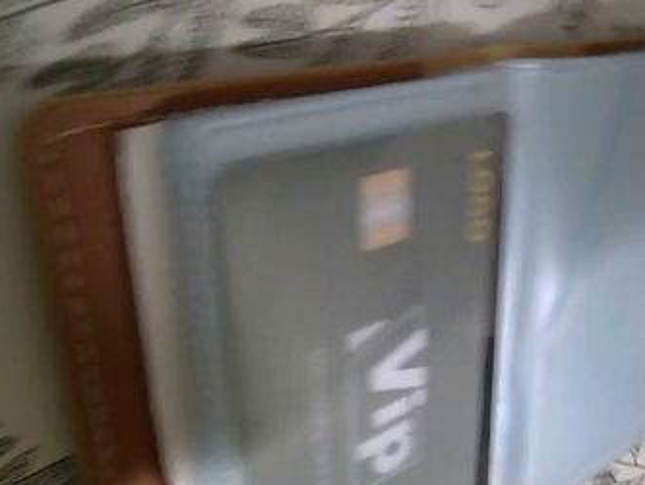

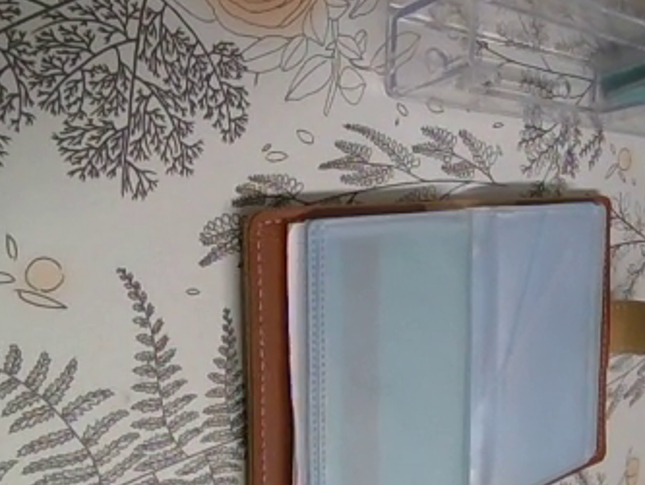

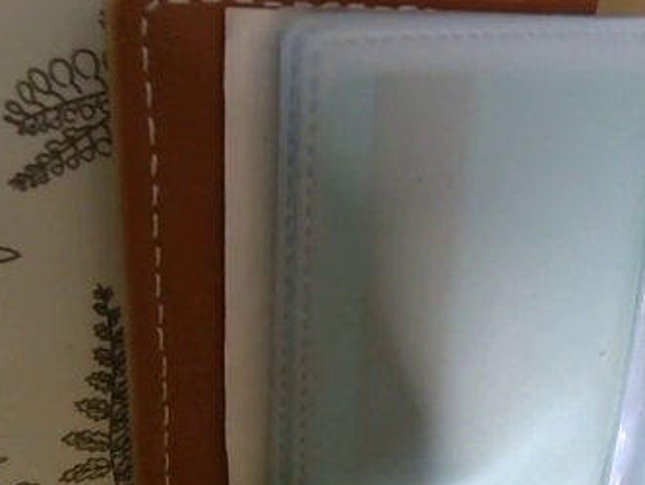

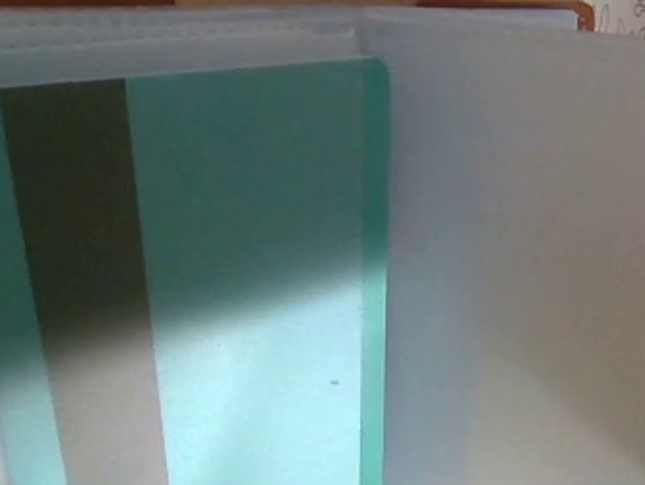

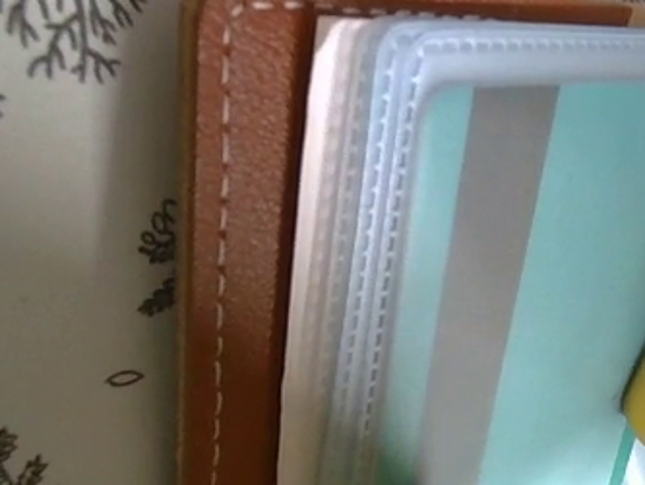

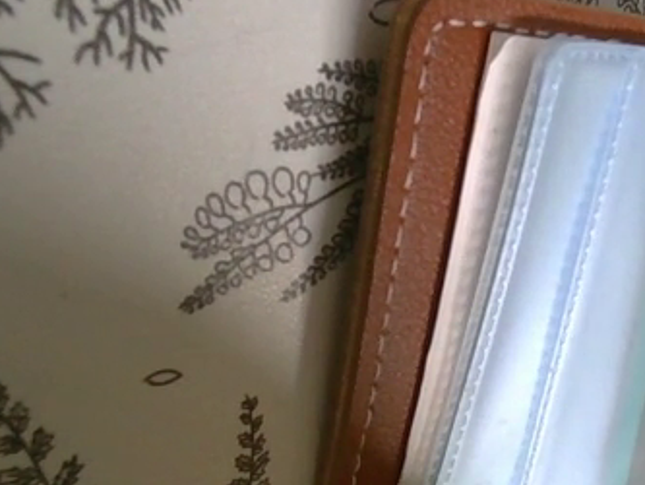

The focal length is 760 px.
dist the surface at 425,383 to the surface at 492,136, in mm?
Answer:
28 millimeters
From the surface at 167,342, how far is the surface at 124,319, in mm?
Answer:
5 millimeters
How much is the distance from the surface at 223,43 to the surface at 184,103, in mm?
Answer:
6 millimeters
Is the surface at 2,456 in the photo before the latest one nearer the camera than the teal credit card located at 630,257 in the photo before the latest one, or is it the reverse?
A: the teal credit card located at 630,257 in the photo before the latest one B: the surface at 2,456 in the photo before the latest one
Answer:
B
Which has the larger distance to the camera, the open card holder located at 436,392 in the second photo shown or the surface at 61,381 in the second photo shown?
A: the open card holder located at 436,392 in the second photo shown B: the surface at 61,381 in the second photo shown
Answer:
A
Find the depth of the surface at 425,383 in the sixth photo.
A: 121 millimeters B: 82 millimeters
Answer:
B
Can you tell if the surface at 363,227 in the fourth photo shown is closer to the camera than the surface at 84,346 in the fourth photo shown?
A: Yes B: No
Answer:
B
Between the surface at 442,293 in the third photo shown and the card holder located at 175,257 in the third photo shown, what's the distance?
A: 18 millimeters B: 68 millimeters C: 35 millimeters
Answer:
C
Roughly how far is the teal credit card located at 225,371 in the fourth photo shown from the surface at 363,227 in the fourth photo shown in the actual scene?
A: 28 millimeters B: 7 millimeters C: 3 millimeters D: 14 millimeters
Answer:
A
